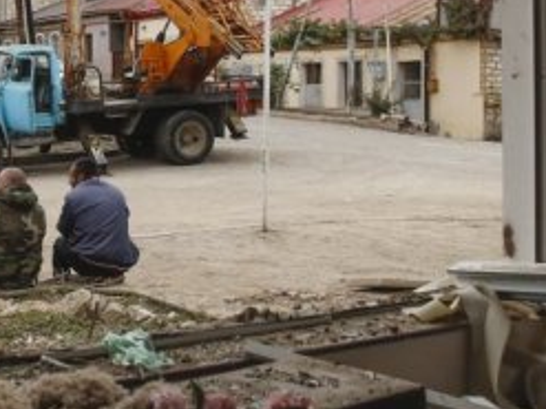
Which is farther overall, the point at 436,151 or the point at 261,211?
the point at 436,151

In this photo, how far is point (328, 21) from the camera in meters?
28.2

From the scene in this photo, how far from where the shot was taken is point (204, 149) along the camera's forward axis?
16.0 m

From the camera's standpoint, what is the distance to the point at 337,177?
14.8 m

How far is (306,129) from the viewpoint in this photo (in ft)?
74.2

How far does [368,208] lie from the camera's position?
11.8 metres

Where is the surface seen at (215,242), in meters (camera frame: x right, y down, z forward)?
(-0.54, 0.35, 9.47)

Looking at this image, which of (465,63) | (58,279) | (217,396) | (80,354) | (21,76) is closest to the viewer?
(217,396)

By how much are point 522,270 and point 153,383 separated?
1676mm

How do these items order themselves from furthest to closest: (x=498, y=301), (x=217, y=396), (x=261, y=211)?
1. (x=261, y=211)
2. (x=498, y=301)
3. (x=217, y=396)

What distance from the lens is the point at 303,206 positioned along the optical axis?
11982mm

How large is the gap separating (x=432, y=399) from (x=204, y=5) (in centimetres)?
1212

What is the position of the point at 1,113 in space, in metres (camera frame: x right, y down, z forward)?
(-3.85, -1.28, 13.93)

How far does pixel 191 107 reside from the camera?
52.2ft

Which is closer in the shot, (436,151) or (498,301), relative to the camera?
(498,301)

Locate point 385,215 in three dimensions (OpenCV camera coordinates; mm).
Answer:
(1204, 110, 11306)

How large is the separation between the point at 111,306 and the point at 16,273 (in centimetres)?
97

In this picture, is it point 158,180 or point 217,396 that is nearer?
point 217,396

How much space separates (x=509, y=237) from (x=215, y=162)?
37.8ft

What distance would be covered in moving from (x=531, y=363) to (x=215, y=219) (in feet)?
21.4

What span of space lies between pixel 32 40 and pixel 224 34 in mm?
3736

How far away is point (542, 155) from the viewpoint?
490cm

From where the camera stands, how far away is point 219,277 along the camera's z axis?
782 cm
